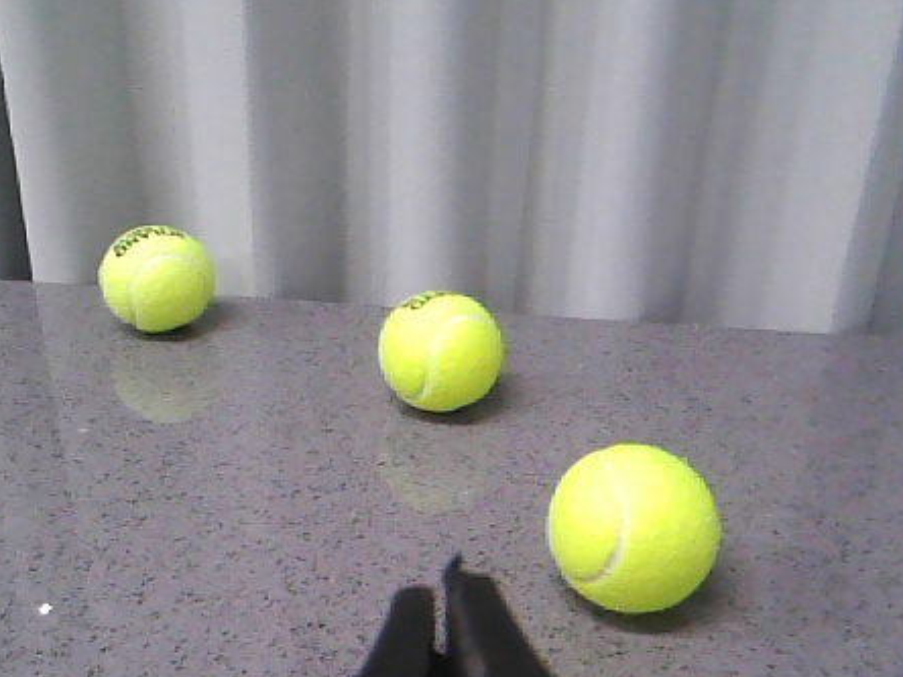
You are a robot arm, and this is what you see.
(1) Do you know how wide the Wilson tennis ball near (157,273) is?
Options: 0.12 m | 0.35 m | 0.20 m | 0.07 m
Solution: 0.07 m
(2) How far into the scene is the Wilson tennis ball near (157,273), counting from the camera?
Options: 0.28 m | 1.32 m | 0.60 m | 2.87 m
Solution: 0.60 m
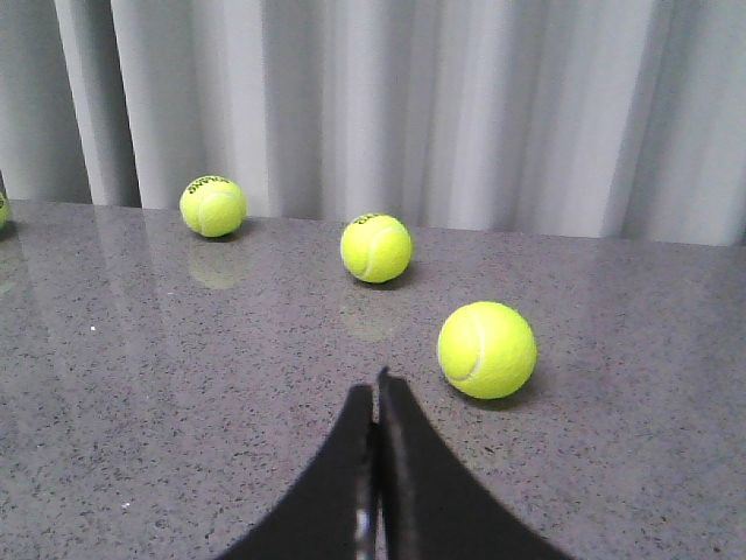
(3) How far into the scene is the Wilson tennis ball near (213,203), counting from the camera?
Options: 0.15 m | 0.30 m | 0.60 m
Solution: 0.60 m
